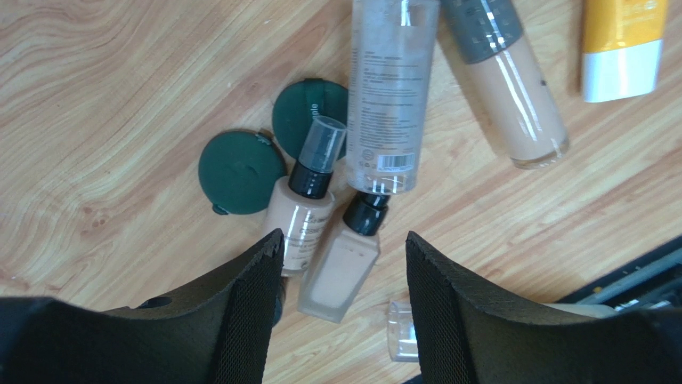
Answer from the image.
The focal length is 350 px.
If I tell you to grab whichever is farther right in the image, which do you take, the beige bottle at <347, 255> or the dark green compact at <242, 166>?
the beige bottle

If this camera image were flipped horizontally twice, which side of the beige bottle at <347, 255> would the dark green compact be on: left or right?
left

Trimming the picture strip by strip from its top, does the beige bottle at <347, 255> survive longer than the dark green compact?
yes

